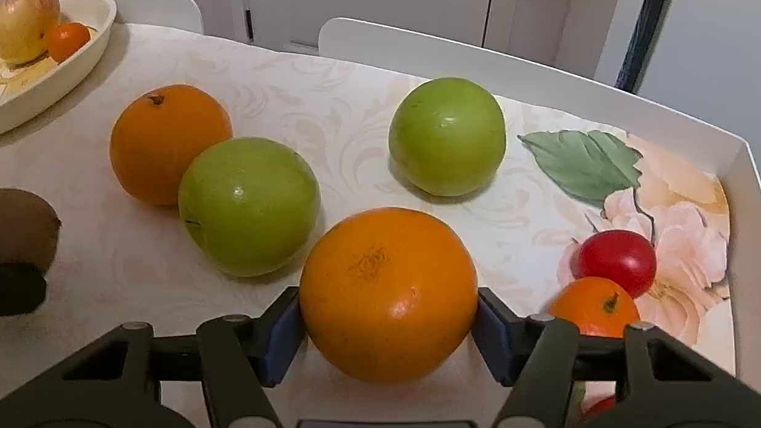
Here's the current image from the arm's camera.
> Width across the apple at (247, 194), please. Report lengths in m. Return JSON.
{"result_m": 0.051}
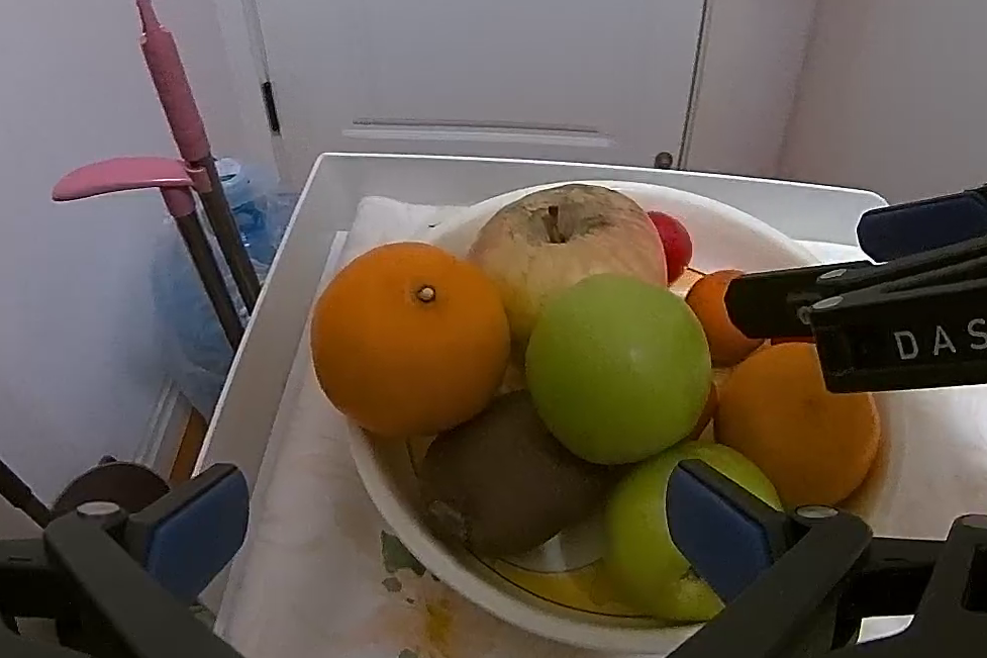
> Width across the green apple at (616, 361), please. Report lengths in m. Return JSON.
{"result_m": 0.052}
